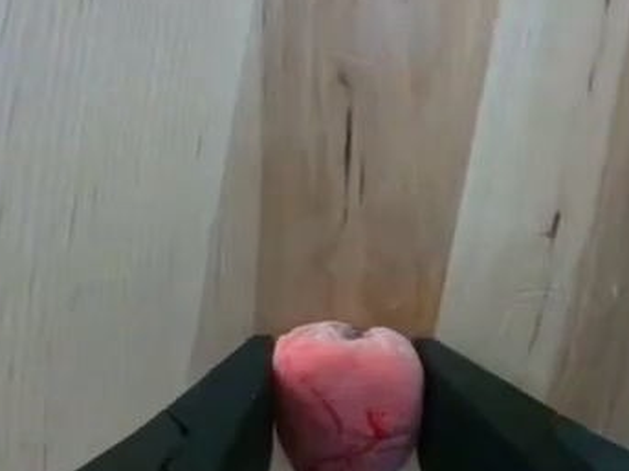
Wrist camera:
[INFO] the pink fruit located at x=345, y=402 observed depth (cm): 8.9
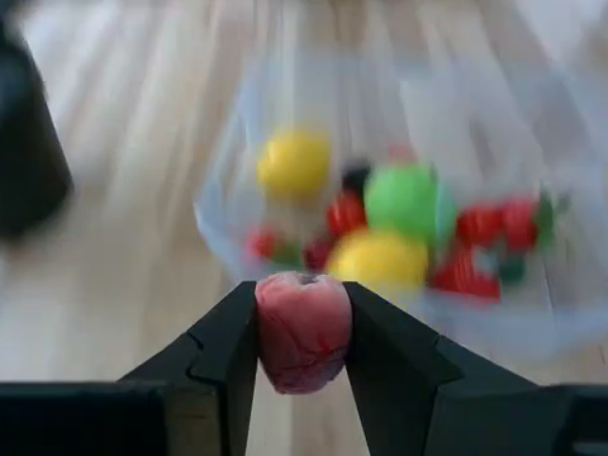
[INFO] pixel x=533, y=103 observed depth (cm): 33.2
